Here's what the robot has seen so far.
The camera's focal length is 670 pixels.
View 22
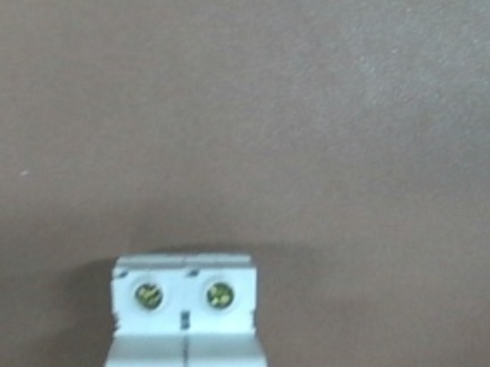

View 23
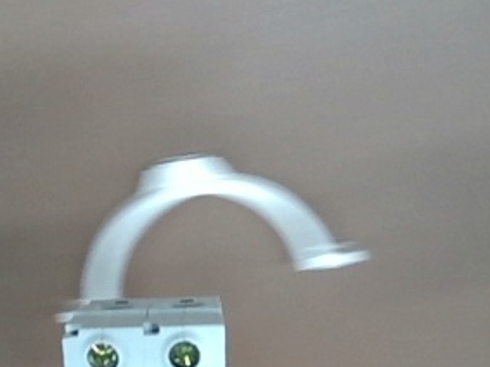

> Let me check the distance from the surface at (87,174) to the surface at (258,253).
Around 0.100 m
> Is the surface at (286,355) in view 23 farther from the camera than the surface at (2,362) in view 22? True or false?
True
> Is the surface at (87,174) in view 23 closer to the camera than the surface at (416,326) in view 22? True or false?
False
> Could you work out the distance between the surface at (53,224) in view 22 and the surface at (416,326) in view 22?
Around 0.117 m
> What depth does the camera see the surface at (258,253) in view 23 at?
Around 0.362 m
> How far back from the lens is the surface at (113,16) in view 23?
Around 0.325 m
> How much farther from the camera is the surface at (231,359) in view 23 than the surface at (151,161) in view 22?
0.174 m
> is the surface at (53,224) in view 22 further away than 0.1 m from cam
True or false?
True
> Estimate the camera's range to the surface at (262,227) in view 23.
Around 0.359 m
